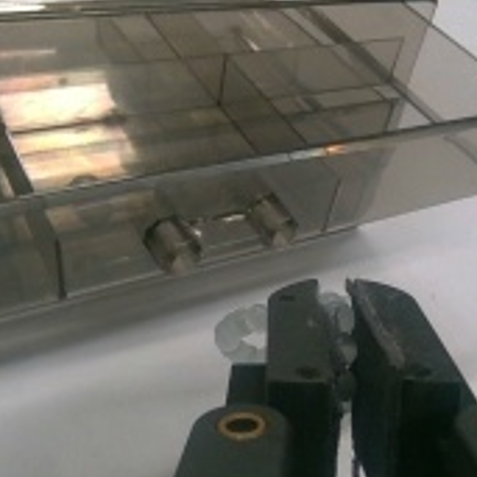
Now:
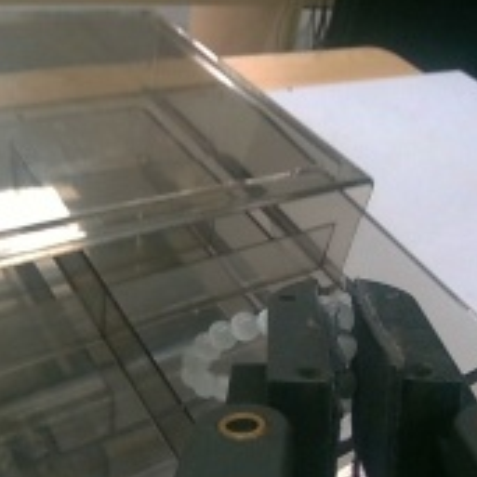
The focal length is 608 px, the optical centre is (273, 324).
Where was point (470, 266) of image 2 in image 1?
out of view
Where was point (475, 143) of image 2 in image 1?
out of view
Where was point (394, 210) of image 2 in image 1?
hidden
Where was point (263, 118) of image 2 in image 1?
out of view
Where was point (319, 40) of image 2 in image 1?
out of view
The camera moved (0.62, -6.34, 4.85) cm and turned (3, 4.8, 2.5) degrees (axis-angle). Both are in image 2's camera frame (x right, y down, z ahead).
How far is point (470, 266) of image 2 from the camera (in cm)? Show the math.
Match in image 1: out of view, so can't triangulate
Depth by eye ≈ 34.2 cm
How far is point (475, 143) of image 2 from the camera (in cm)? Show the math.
Match in image 1: out of view, so can't triangulate
Depth by eye ≈ 46.8 cm
